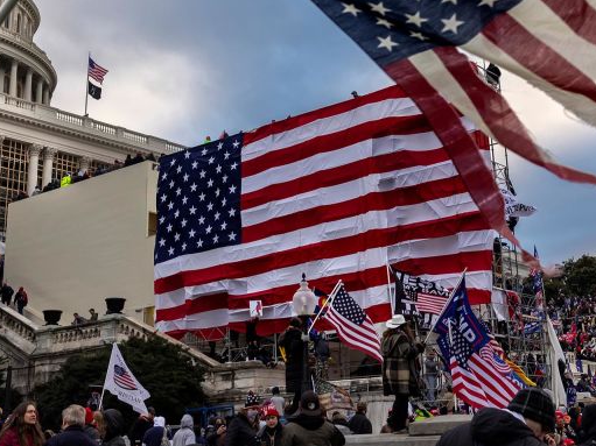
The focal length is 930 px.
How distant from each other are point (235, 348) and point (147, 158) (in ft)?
41.5

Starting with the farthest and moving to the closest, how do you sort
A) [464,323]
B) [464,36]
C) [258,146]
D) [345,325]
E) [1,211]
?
1. [1,211]
2. [258,146]
3. [345,325]
4. [464,323]
5. [464,36]

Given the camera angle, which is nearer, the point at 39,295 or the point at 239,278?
the point at 239,278

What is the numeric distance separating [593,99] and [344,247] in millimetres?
16885

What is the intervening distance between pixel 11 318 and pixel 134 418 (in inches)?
668

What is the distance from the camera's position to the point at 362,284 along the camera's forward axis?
2193 centimetres

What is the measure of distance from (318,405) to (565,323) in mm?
53264

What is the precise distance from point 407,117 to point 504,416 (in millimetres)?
16791

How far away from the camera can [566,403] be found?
64.8 feet

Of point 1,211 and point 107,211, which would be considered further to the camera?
point 1,211

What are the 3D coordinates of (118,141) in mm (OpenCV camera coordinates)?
(-14221, -6462, 73798)

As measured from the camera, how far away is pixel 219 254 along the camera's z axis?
83.5 feet

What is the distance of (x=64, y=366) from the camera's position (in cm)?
2865

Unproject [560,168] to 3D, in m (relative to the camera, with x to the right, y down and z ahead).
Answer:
(1.53, -0.32, 5.38)

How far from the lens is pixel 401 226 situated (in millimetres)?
21153

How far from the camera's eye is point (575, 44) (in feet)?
17.6

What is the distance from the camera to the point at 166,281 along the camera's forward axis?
27.0m

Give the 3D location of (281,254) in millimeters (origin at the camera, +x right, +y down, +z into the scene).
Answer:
(-416, 813, 23885)

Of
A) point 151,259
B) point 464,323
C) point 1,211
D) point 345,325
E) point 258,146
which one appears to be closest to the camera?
point 464,323

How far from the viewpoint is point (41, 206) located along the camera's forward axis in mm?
46647

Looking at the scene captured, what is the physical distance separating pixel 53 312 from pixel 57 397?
366 inches

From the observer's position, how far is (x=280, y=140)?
23901 millimetres

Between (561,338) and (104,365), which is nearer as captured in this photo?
(104,365)
